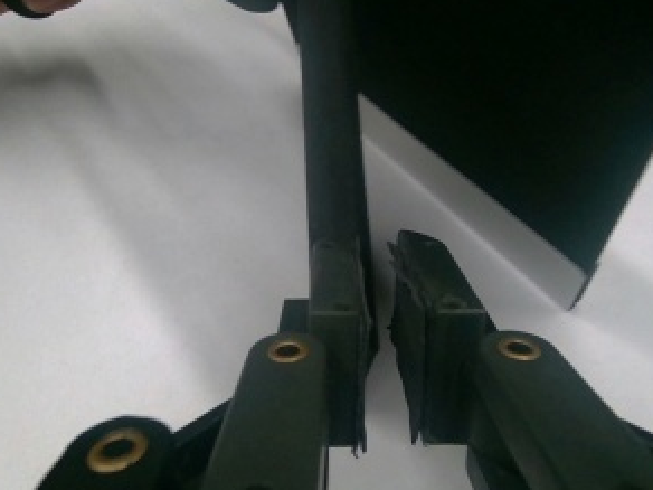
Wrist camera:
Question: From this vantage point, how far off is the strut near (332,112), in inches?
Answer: 3.6 inches

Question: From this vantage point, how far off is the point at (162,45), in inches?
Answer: 10.6 inches

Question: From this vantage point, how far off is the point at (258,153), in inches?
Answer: 8.4 inches

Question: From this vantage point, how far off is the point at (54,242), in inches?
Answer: 7.5 inches

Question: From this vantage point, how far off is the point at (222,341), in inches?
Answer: 6.3 inches

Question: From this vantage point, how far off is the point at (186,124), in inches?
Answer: 9.0 inches

